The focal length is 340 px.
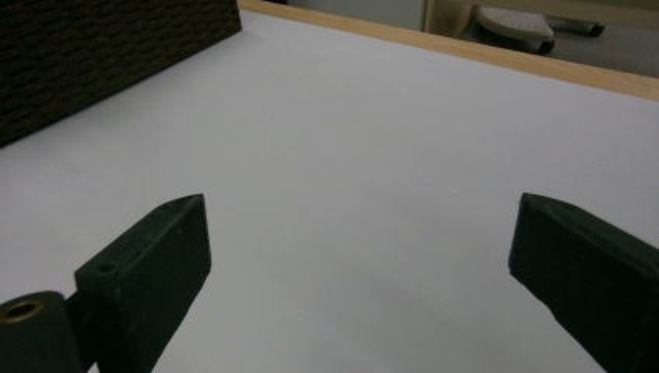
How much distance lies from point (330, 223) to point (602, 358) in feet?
0.629

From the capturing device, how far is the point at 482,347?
0.185 metres

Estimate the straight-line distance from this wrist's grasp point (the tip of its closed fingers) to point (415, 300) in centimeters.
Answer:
12.2

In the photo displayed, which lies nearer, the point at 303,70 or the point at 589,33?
the point at 303,70

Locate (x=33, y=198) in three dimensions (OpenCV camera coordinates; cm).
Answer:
(-26.0, 1.1, 29.5)

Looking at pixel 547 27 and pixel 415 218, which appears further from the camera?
pixel 547 27

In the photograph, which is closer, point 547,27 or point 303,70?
point 303,70

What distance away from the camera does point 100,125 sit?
14.49 inches

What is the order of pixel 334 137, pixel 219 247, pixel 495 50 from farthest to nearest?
pixel 495 50 > pixel 334 137 > pixel 219 247

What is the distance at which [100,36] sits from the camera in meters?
0.375

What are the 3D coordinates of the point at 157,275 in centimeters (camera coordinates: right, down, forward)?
(-3.6, 1.9, 7.0)

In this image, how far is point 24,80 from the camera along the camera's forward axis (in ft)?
1.115

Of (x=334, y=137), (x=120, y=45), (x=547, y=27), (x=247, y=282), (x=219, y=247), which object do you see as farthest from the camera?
(x=547, y=27)

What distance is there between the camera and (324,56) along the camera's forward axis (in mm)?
442

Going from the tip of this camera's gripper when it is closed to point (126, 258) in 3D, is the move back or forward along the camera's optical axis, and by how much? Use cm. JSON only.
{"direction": "back", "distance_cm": 4.8}

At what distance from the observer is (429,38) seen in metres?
0.489

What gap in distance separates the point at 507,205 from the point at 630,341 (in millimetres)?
203

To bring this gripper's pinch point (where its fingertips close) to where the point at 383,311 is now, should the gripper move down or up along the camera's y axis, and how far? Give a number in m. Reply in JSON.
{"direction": "down", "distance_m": 0.069}

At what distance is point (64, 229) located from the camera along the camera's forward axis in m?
0.269

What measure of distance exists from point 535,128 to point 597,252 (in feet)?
0.940

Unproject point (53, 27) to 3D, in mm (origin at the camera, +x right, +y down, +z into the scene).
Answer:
(-280, -162, 341)

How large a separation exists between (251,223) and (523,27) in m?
1.780

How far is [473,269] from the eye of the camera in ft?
0.716

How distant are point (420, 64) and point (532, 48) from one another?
1.564 metres

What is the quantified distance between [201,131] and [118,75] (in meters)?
0.156

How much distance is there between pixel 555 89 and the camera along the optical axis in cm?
35.2

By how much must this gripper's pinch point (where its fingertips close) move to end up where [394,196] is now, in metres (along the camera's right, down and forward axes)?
(0.042, 0.002, 0.155)
